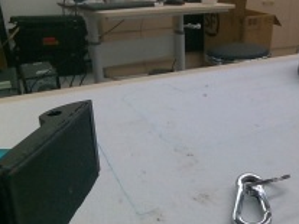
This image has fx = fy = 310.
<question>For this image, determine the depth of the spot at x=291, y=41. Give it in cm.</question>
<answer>roughly 297.3 centimetres</answer>
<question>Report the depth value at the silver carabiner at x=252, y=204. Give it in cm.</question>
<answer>roughly 19.9 centimetres</answer>
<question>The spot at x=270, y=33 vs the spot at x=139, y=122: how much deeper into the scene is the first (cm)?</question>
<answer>roughly 200.9 centimetres</answer>
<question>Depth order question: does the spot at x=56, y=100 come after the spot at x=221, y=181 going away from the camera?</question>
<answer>yes</answer>
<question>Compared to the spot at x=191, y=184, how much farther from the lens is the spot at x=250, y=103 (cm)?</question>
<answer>roughly 13.0 centimetres</answer>
